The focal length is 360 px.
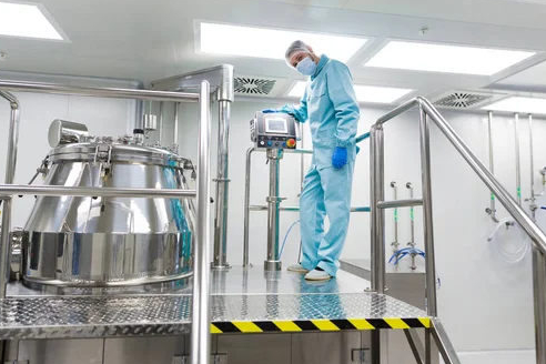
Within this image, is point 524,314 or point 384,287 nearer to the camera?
point 384,287

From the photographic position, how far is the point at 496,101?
3656 mm

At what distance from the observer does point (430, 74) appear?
304 cm

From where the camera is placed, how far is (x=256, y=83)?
326cm

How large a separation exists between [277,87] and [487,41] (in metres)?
1.65

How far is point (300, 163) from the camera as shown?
3529 mm

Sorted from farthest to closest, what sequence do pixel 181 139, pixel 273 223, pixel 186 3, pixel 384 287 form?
1. pixel 181 139
2. pixel 273 223
3. pixel 186 3
4. pixel 384 287

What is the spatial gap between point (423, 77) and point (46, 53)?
10.1 feet

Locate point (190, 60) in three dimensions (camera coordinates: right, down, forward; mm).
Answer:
(-666, -974, 2845)

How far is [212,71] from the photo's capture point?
106 inches

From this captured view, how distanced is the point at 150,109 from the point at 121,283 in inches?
71.4

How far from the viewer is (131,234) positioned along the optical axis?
157cm

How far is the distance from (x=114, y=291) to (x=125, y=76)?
2.23 metres

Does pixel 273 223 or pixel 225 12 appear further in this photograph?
pixel 273 223

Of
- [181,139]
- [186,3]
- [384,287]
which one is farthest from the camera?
[181,139]

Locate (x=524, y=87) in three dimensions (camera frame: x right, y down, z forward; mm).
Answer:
(2297, -869, 3338)

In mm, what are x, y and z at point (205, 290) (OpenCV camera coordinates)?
(-148, 238, 780)

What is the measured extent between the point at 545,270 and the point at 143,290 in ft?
4.78

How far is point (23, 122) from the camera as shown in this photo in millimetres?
3040

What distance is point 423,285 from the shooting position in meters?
2.13

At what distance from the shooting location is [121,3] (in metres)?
2.09

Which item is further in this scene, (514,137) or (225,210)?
(514,137)

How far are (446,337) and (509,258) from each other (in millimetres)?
3116
